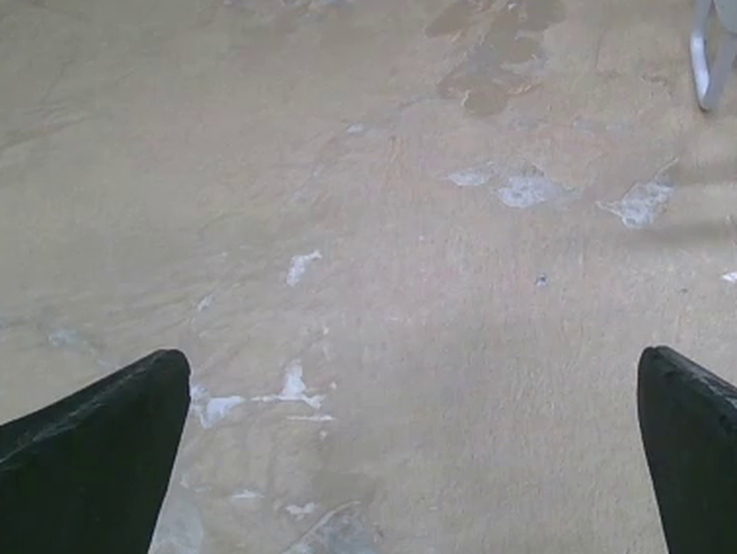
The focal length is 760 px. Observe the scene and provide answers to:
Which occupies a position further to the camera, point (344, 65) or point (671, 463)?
point (344, 65)

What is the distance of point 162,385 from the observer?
14.0cm

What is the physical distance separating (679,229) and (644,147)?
0.03 metres

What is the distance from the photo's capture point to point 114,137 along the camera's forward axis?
0.892ft

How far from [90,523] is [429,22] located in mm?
207

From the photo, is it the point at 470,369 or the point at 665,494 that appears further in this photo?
the point at 470,369

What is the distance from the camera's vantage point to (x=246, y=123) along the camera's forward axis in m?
0.26

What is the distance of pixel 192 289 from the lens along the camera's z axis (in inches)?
9.55

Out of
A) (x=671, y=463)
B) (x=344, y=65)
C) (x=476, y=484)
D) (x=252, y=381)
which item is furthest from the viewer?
(x=344, y=65)

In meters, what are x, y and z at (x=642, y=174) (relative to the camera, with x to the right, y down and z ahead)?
(0.086, -0.032, 0.229)

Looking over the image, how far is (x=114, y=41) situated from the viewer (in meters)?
0.29

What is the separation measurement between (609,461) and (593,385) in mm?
21

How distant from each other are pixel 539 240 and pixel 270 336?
86 mm

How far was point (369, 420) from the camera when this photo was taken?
0.22m

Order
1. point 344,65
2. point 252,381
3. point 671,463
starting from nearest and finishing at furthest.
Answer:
point 671,463, point 252,381, point 344,65

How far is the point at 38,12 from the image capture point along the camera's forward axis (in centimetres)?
30.3

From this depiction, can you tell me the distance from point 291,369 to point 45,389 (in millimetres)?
75

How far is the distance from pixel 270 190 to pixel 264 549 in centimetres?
10.9

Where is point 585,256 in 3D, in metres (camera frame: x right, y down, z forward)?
(0.065, -0.006, 0.222)

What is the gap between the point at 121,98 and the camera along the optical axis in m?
0.28

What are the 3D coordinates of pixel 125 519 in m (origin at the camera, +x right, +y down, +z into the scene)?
(-0.038, 0.038, 0.126)

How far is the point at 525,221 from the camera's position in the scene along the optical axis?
0.756 ft

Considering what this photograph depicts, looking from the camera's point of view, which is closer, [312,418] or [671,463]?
[671,463]
